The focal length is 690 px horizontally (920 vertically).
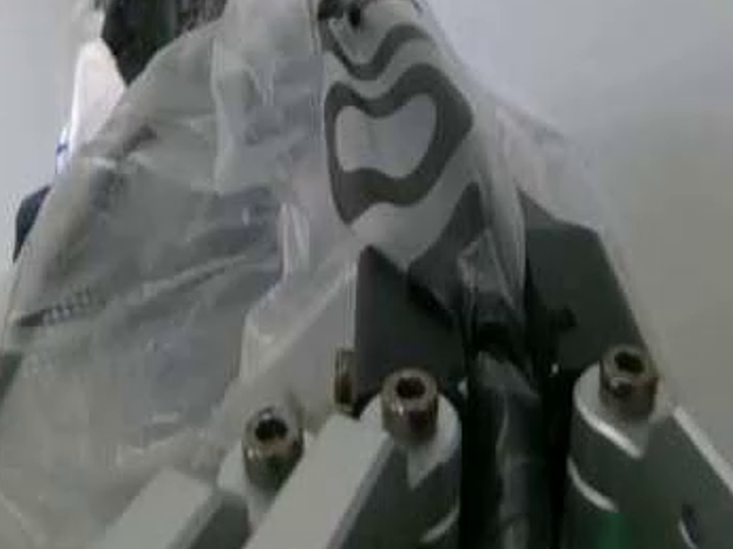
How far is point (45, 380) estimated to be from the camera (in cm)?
18.3

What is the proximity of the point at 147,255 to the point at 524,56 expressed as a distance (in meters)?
0.228

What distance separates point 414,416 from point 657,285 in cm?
31.2

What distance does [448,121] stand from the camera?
11.2 centimetres

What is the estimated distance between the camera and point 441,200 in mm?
112

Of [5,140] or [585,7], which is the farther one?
[5,140]

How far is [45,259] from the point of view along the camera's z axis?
18.5 cm

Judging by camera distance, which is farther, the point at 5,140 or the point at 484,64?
the point at 5,140

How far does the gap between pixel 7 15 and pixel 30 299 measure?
245mm

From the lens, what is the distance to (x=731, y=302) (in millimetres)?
361

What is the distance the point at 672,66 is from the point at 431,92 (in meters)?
0.268

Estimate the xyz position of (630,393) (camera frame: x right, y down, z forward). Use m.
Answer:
(0.034, 0.012, 0.089)

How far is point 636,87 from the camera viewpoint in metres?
0.338

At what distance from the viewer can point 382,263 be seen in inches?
4.48

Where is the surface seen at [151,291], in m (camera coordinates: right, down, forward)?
(-0.054, 0.003, 0.177)

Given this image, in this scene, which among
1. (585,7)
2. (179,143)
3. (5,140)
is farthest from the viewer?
(5,140)

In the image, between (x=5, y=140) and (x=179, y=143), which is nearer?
(x=179, y=143)

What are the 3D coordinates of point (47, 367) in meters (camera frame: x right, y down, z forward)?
(-0.083, 0.018, 0.183)

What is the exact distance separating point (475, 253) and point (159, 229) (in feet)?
0.308

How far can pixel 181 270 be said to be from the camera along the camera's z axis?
174 millimetres

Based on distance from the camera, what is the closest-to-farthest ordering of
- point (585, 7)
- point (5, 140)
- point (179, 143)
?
1. point (179, 143)
2. point (585, 7)
3. point (5, 140)

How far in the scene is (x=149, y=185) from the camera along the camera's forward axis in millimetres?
174

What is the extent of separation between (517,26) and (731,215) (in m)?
0.134
